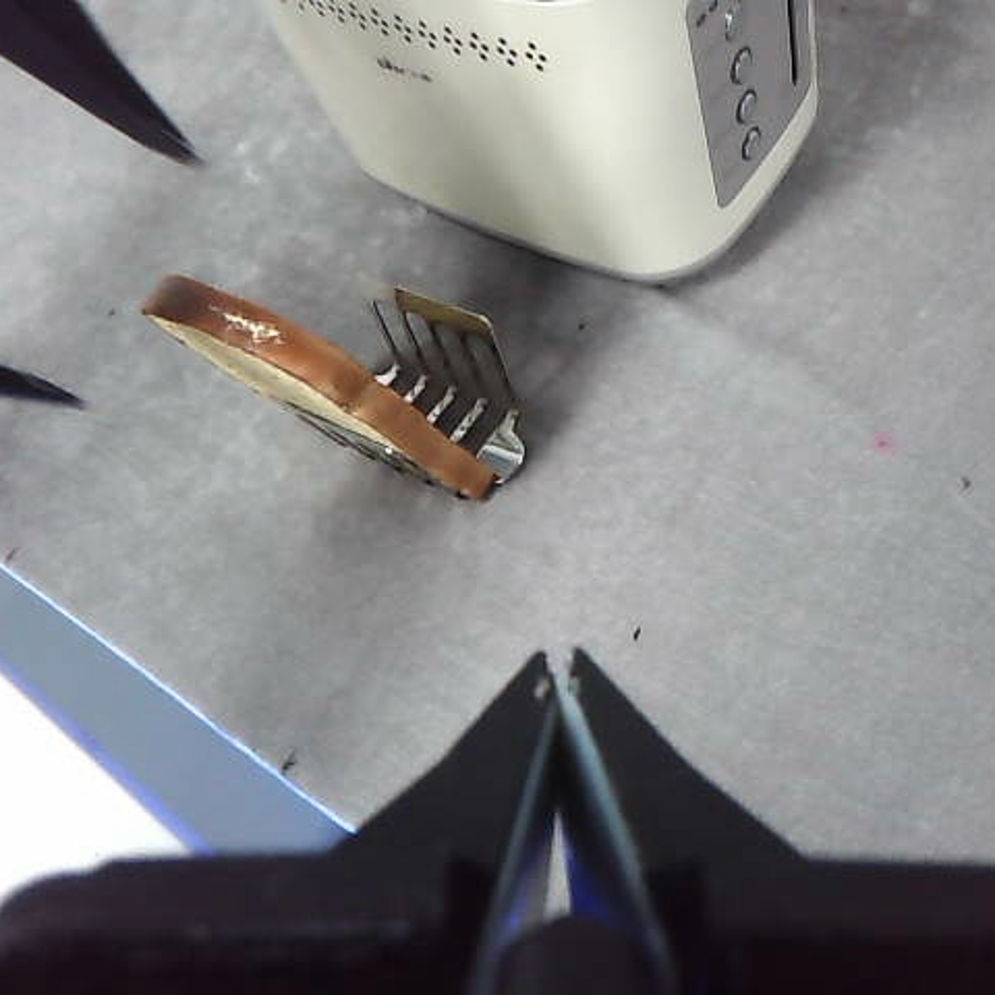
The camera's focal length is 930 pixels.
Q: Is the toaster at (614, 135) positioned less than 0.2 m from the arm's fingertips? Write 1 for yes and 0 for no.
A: 0
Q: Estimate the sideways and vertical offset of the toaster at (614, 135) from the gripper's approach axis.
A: 0.021 m right and 0.070 m up
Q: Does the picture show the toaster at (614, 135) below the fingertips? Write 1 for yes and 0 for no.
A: 0
